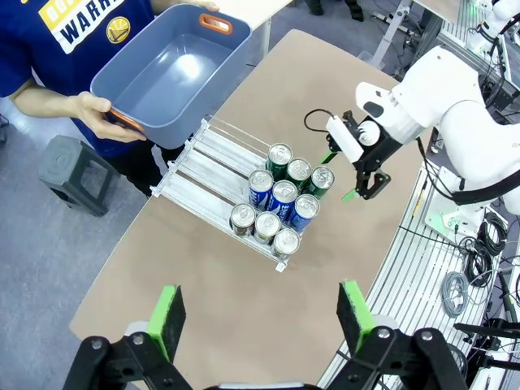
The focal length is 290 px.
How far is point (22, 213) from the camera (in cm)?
154.9
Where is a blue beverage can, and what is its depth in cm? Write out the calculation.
Location: (284, 194)
Endpoints: (271, 194), (293, 204)
Size in pixels = √((293 − 271)² + (204 − 194)²) = 24 px
True size ≈ 4.5 cm
Distance from the camera = focal length × true size / size in pixels = 290 × 4.5 / 24 = 54.4 cm
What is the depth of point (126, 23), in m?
0.500
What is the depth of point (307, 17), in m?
2.084
